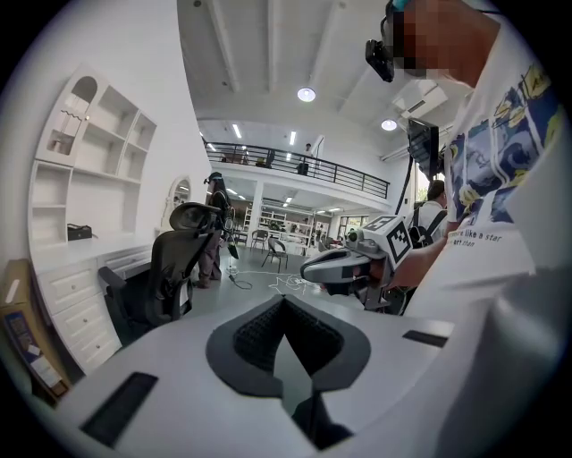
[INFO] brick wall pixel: Can't see any brick wall
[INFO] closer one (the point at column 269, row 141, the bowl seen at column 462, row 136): No bowl in view
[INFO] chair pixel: column 174, row 269
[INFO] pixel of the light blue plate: Not in view
